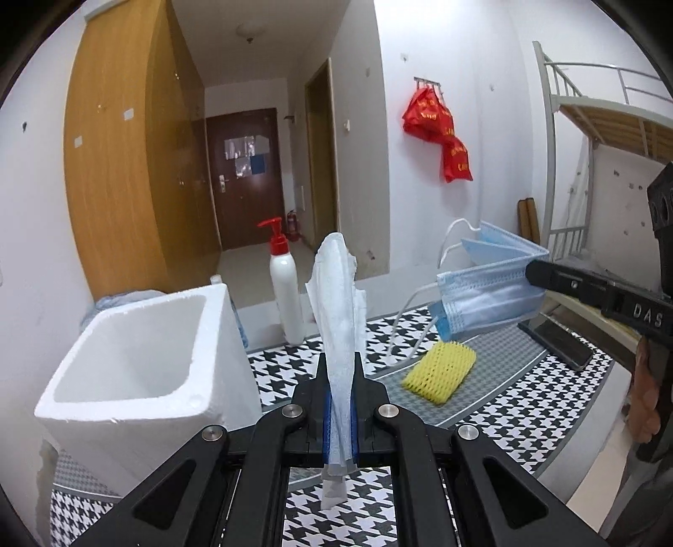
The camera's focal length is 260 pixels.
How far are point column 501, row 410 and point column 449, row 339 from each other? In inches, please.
7.8
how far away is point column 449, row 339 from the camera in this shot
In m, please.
0.161
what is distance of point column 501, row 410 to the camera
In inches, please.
10.0
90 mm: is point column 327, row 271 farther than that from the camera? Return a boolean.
true
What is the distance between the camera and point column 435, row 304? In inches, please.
6.7
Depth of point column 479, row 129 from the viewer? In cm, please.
134.2
